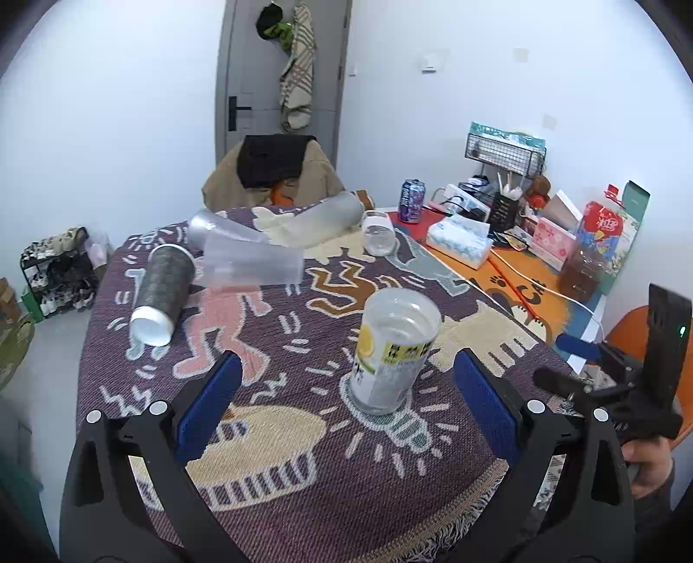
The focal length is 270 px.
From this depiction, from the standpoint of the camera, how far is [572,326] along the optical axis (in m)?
0.410

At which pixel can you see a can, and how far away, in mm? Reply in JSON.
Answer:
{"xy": [412, 201], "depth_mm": 680}

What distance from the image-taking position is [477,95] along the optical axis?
83.7cm

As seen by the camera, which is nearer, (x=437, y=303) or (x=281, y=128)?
(x=437, y=303)

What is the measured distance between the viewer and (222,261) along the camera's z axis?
374 mm

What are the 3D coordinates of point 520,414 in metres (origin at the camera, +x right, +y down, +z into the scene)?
(0.055, 0.043, 0.063)

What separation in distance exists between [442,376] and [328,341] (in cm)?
15.6

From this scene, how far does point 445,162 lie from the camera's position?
1.119m

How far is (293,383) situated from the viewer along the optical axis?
283mm

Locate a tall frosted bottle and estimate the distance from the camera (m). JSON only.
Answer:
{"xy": [320, 216], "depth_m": 0.552}

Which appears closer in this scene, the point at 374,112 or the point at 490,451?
the point at 490,451

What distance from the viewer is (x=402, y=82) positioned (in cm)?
115.4

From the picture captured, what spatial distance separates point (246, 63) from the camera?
120.0cm

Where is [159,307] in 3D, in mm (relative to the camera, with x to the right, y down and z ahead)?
(-239, 38, 279)

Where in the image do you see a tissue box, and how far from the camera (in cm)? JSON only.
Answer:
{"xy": [458, 241], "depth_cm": 55.3}

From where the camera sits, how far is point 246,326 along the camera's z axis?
0.351 meters

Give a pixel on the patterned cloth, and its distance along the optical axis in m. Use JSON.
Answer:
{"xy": [302, 438], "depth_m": 0.232}

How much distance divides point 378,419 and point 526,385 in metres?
0.222

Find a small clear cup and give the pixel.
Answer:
(379, 238)

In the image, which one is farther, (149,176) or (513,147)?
(149,176)

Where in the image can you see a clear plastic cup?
[392,351]

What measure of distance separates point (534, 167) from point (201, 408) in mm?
974

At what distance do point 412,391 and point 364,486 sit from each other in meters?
0.130
